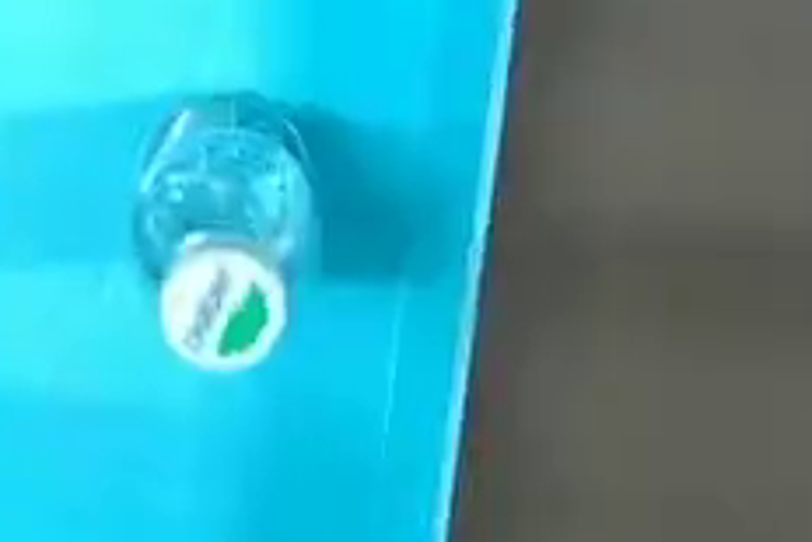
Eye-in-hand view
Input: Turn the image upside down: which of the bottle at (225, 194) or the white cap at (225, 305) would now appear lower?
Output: the bottle
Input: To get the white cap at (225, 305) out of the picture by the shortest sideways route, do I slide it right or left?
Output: left
